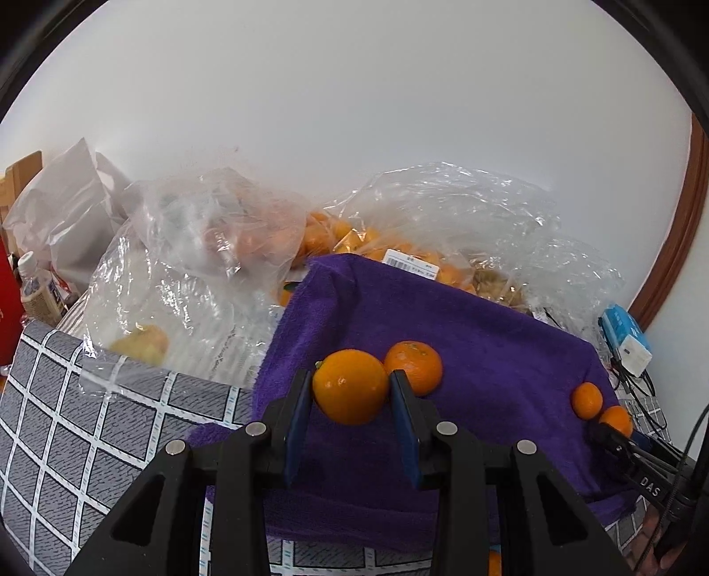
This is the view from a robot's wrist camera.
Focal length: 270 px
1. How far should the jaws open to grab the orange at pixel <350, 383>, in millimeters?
approximately 31 millimeters
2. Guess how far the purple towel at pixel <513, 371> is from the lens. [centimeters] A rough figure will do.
approximately 22 centimeters
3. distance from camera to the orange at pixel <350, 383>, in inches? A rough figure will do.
approximately 4 inches
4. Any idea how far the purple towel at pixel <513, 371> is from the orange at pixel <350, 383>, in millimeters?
approximately 201 millimeters
